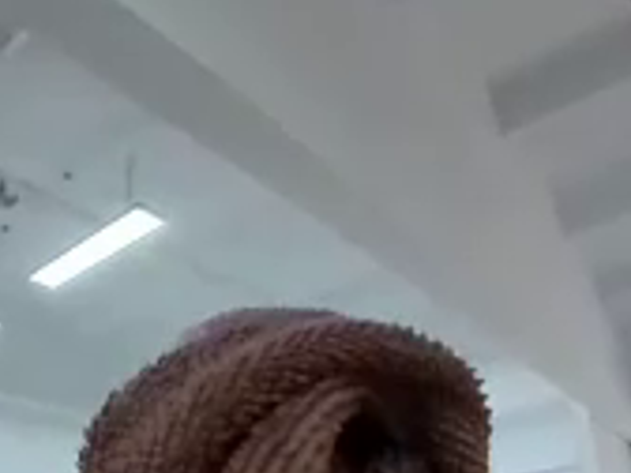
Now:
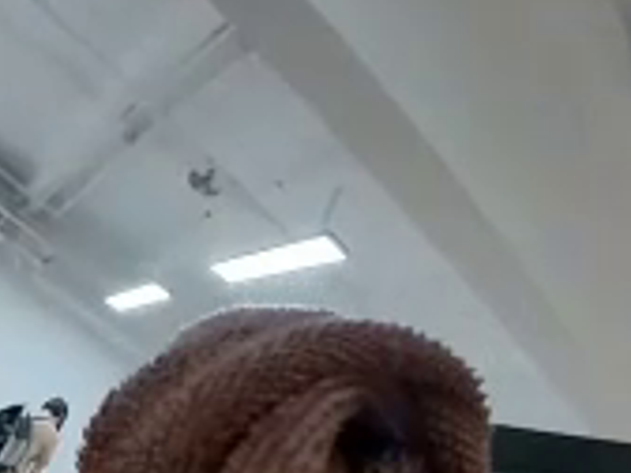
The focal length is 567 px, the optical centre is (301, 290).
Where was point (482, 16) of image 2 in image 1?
out of view
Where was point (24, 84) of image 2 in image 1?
out of view
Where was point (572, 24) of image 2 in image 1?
out of view
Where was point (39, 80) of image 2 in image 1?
out of view
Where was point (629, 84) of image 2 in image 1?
out of view
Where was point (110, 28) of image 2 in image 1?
out of view
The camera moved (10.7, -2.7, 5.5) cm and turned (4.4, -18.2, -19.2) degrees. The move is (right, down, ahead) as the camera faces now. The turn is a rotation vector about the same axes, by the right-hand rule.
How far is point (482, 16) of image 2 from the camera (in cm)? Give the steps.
Match in image 1: out of view, so can't triangulate
Depth ≈ 185.0 cm
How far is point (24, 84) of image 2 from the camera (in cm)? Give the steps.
Match in image 1: out of view, so can't triangulate
Depth ≈ 358.0 cm
